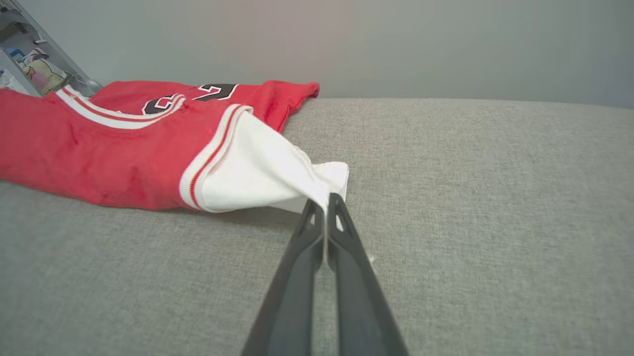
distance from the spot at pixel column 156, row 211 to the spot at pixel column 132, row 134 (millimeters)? Approx. 67 millimetres
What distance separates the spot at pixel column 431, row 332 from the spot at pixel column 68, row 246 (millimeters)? Approx. 253 millimetres
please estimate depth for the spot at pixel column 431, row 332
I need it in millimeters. Approx. 122 millimetres
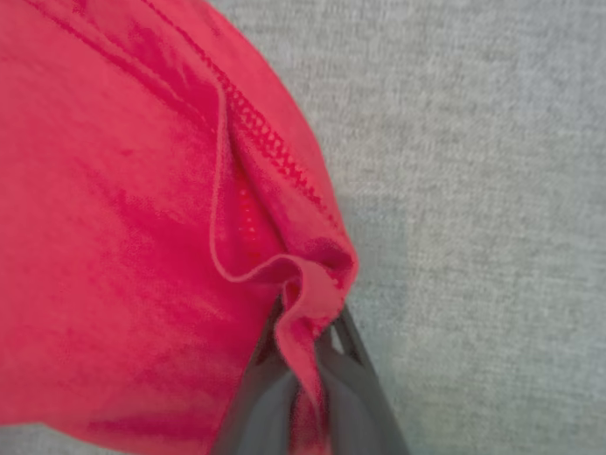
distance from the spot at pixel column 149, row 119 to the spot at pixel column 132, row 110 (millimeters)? Approx. 5 millimetres
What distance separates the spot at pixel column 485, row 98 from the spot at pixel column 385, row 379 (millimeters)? Approx. 70 millimetres
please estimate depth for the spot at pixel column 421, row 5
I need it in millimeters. Approx. 104 millimetres
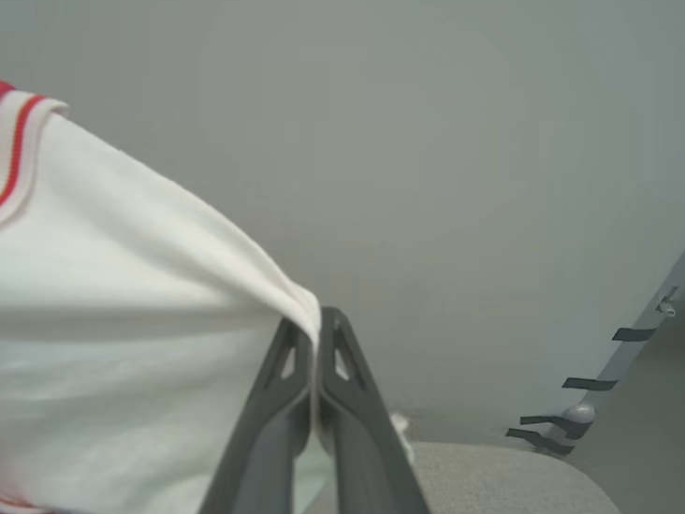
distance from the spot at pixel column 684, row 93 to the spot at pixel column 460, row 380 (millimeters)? Approx. 392 millimetres
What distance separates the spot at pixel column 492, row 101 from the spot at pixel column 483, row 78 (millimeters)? Approx. 21 millimetres
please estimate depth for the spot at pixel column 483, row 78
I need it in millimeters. Approx. 397 millimetres
